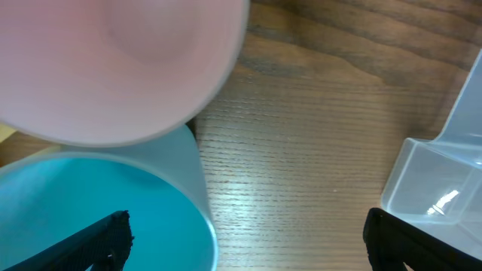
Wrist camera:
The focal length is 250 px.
[request] Would the jaws have to travel up or down in the wrist-cam image to be aimed directly at the pink cup?
[reply] Nudge it up.
[request] if the hand moves 17cm straight ahead, does it still fall short of the pink cup
(yes/no)
[reply] No
[request] Test item: indicate whether the pink cup is located left or right of the gripper.
[reply] That's left.
